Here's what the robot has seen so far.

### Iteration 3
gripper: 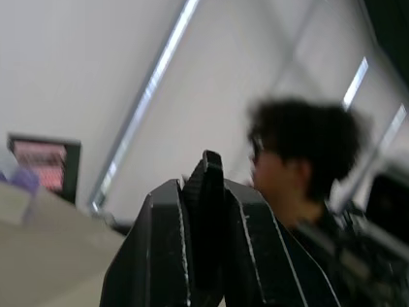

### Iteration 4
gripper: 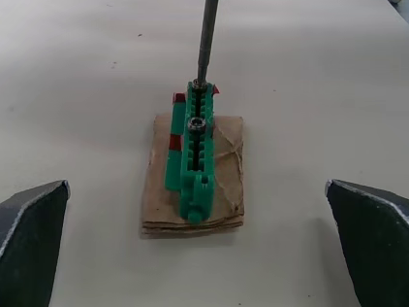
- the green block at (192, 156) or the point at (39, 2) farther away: The point at (39, 2)
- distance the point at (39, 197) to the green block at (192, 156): 4 centimeters
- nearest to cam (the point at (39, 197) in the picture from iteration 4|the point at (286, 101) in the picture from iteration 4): The point at (39, 197) in the picture from iteration 4
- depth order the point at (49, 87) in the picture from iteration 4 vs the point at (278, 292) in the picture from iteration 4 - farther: The point at (49, 87) in the picture from iteration 4
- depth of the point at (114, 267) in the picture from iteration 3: 7 centimeters
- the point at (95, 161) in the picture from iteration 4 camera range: 12 centimeters
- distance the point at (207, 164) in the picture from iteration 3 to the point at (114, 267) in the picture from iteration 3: 3 centimeters
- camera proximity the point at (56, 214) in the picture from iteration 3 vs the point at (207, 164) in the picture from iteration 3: The point at (207, 164) in the picture from iteration 3
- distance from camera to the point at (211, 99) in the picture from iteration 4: 11 centimeters
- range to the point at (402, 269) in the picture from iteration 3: 23 centimeters
